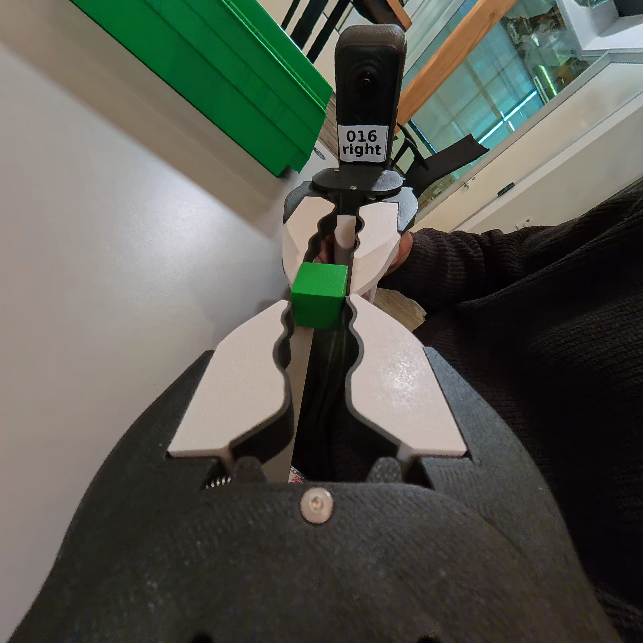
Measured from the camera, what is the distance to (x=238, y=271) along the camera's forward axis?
0.234 m

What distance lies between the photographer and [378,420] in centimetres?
6.9

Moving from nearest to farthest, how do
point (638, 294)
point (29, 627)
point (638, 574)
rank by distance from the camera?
1. point (29, 627)
2. point (638, 574)
3. point (638, 294)

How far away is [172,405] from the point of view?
74 mm

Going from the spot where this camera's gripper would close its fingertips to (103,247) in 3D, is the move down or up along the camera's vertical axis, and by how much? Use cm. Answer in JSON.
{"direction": "up", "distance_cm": 3.6}

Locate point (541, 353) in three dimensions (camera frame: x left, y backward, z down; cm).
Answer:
(-19.4, -23.8, 2.8)

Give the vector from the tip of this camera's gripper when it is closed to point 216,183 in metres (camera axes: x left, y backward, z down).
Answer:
(0.107, -0.134, -0.133)

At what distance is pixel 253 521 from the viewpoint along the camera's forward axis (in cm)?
4.8

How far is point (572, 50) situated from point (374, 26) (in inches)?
210.74

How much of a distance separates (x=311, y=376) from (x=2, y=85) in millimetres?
338

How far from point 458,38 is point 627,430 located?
299.0 centimetres

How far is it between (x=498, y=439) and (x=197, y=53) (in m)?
0.422

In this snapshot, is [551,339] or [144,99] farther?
[144,99]

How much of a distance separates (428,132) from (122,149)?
5893 millimetres

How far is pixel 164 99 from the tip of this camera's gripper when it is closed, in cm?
32.4

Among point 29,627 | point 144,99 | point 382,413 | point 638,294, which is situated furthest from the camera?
point 144,99

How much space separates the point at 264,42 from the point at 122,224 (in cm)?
43.3

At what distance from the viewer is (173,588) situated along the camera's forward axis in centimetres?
4.1

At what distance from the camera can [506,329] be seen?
0.929 ft

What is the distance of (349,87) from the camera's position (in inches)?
7.29

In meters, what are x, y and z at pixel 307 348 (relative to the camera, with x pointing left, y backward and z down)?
(0.012, -0.242, 0.024)

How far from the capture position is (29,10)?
0.227 metres

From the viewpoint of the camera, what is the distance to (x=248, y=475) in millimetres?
58

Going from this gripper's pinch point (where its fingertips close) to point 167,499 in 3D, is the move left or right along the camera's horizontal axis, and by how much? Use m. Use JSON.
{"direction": "left", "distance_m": 0.030}

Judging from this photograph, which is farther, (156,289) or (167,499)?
(156,289)

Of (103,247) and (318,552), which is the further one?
(103,247)

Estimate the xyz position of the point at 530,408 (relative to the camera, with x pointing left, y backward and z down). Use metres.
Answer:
(-0.177, -0.228, 0.073)
